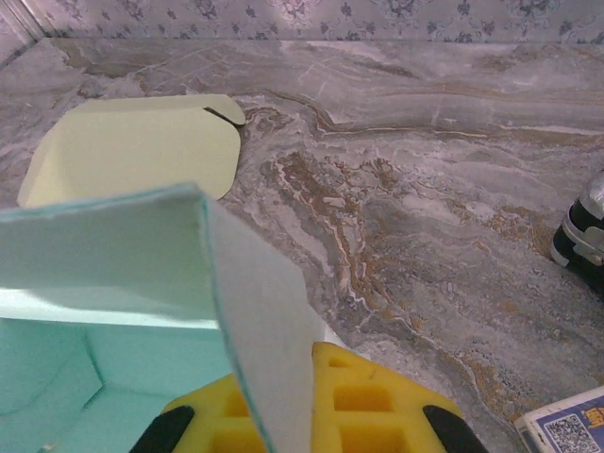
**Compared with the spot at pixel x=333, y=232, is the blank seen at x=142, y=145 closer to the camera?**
No.

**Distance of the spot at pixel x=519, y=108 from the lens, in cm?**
Approximately 27.6 centimetres.

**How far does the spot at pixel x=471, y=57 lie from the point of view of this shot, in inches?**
12.7 inches, roughly.

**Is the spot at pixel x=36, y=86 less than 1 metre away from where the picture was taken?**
Yes.

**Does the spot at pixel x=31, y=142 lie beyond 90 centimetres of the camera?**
No.

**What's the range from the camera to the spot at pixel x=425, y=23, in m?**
Its depth is about 0.366 metres.

